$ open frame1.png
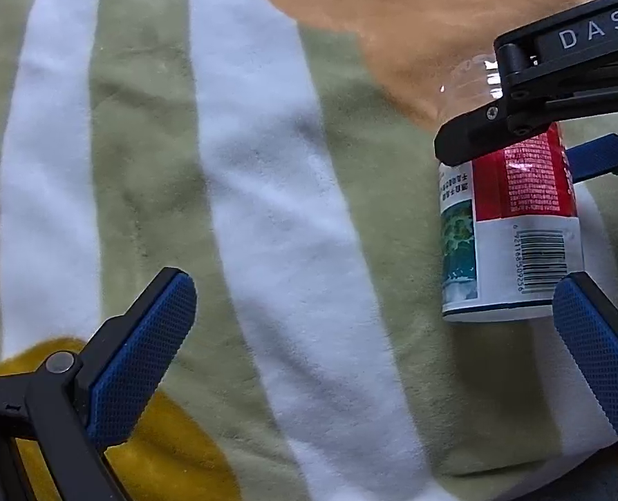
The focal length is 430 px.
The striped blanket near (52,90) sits 21cm from the camera.
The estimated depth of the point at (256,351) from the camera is 21cm.
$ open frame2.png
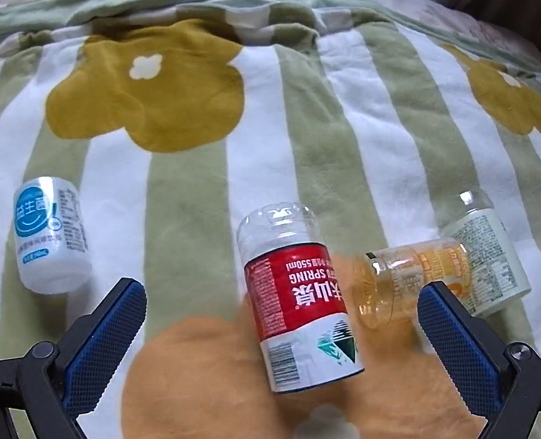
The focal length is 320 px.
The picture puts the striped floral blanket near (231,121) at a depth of 33cm.
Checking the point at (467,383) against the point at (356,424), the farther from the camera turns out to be the point at (356,424).
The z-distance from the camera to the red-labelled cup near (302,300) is 19cm.
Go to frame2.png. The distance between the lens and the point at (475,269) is 24cm.
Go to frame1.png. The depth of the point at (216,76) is 23cm.
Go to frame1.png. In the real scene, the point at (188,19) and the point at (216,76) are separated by 5cm, point to point.
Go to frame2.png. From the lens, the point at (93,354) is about 7cm away.
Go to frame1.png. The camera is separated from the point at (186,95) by 23cm.
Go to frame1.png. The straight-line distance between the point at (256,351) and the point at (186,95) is 14cm.
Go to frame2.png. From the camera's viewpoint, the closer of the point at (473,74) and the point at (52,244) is the point at (52,244).
